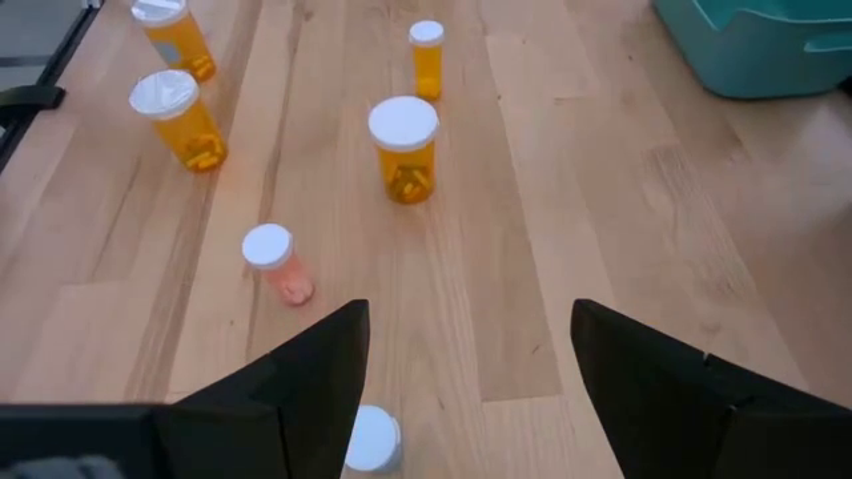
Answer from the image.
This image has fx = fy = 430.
The gap from the gripper tips to the blue bin at 764,47 is around 366 mm.
To reach the small bottle at 268,241, the hand has to go left.
For the fingertips to be even with the small bottle at 268,241, the arm must advance 126 mm.
